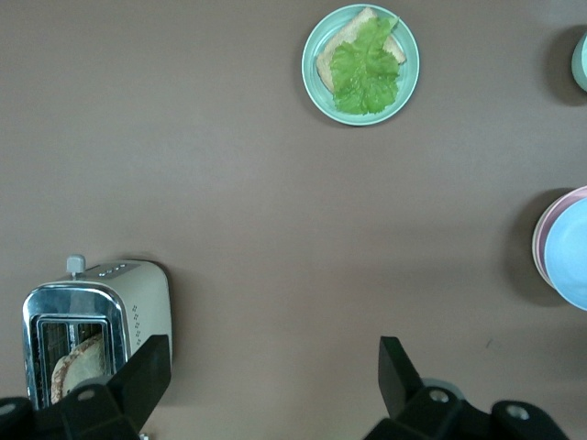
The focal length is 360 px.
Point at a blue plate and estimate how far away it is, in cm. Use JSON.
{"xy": [565, 249], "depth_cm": 62.0}
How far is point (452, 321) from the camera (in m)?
0.660
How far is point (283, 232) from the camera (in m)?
0.652
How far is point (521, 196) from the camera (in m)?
0.635
